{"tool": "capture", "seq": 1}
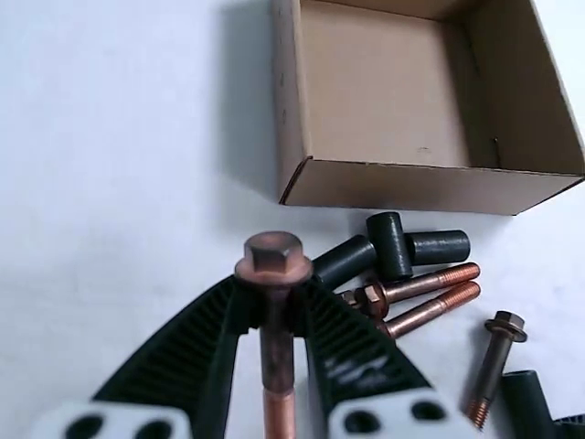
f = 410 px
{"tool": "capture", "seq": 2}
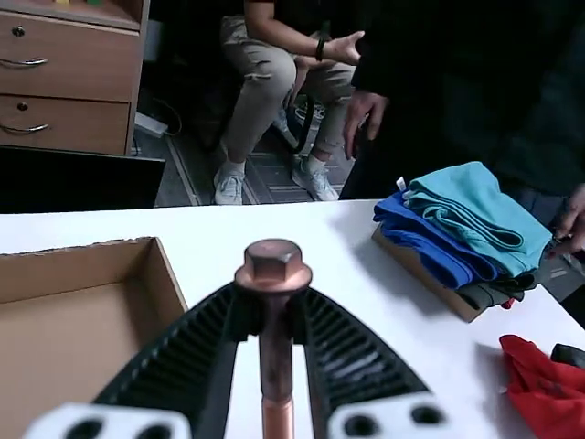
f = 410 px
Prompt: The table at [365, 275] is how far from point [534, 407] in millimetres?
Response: Just about 184 millimeters.

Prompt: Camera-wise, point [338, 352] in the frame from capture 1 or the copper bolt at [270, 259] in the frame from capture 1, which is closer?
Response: It looks like point [338, 352] in the frame from capture 1 is nearer.

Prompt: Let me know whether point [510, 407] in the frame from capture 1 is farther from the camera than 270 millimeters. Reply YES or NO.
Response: NO

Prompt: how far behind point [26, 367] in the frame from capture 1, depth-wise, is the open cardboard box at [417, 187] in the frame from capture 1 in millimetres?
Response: About 41 millimeters.

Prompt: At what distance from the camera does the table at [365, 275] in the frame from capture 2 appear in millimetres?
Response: It's 442 millimeters away.

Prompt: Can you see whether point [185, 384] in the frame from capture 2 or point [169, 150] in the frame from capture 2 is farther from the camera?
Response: My answer is point [169, 150] in the frame from capture 2.

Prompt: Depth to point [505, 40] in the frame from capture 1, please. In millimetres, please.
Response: Somewhere near 260 millimeters.

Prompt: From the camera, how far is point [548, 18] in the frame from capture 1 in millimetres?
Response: I'd estimate 331 millimeters.

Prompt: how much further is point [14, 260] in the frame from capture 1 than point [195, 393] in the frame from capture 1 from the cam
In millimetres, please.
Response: The gap is 97 millimeters.

